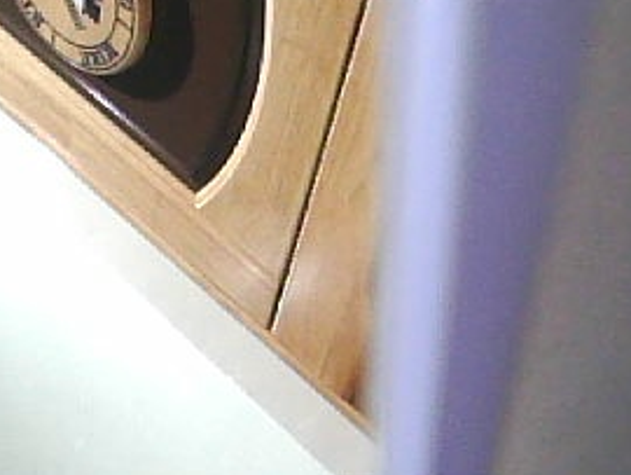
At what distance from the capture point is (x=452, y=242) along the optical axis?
164mm

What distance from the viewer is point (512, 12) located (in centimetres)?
18.0

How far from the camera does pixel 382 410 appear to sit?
79 mm

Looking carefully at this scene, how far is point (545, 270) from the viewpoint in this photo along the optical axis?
1.390 ft

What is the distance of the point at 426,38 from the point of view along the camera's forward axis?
251mm

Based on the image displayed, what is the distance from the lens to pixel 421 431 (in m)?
0.076

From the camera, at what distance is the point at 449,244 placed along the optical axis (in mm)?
164

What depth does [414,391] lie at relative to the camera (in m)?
0.078
